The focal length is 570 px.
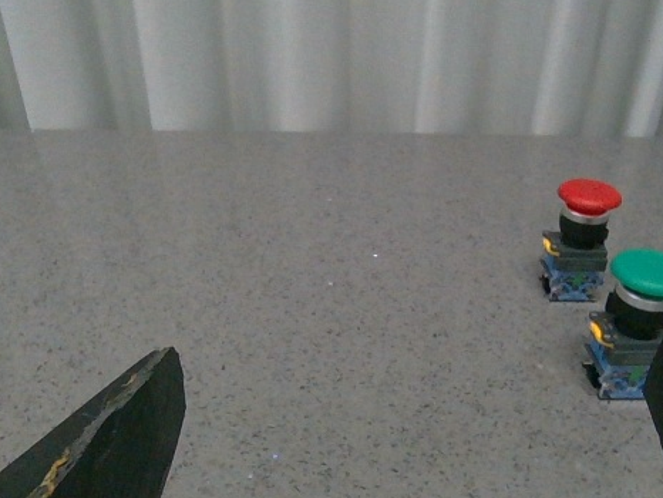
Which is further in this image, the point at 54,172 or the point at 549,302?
the point at 54,172

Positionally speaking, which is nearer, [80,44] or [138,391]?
[138,391]

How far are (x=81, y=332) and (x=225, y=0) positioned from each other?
0.443m

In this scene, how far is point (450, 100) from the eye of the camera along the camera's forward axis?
667 millimetres

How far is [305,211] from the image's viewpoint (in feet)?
1.636

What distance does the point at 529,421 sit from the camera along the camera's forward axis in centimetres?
28.3

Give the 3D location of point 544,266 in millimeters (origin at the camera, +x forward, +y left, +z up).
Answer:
(381, -145, -12)

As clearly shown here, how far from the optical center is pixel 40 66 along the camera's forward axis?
664 mm

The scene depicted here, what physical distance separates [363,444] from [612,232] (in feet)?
0.993

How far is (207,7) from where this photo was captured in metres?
0.644

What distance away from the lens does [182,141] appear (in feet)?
2.220

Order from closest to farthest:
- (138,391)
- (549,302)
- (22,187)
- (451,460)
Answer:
(138,391), (451,460), (549,302), (22,187)

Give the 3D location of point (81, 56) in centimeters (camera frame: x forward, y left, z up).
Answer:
(67.5, 29.4, 22.8)

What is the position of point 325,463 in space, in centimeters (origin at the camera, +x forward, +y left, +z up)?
(26.5, 0.3, -9.9)

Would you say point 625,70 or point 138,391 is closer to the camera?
point 138,391

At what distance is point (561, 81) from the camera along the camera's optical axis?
64.9 cm

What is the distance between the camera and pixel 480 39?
645mm

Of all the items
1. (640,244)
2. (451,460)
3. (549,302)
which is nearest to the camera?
(451,460)

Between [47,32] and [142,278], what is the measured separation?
16.01 inches

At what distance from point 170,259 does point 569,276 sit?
0.934ft

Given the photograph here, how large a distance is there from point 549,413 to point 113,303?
278 millimetres

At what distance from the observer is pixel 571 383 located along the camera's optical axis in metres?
0.307

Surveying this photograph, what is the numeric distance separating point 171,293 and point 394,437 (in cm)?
19.0
